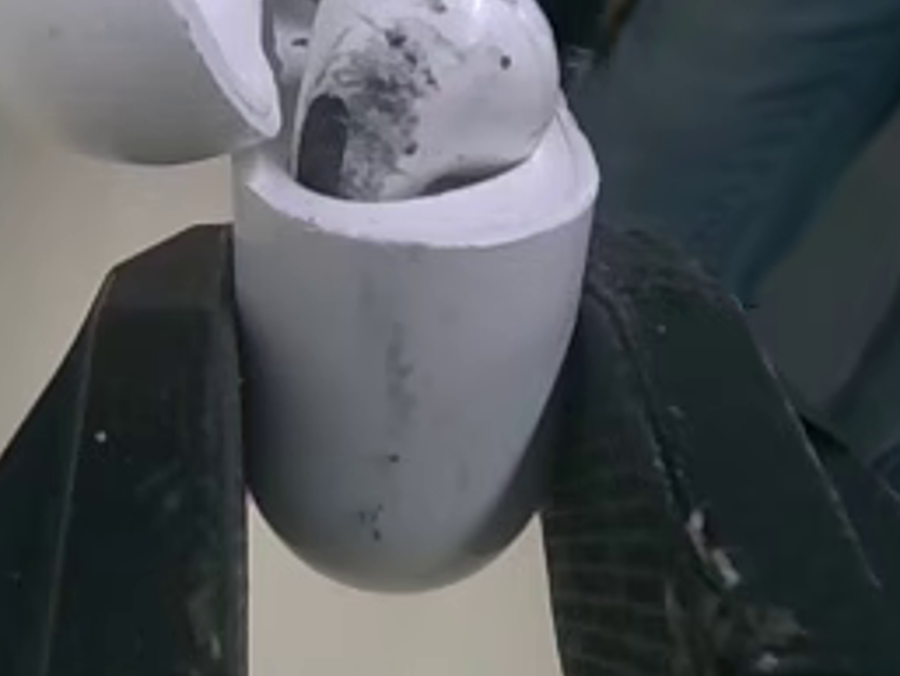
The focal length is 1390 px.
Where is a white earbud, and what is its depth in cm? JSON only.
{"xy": [432, 75], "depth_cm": 7.2}
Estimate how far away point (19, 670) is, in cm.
6.1
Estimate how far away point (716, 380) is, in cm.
7.0
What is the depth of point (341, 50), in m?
0.074
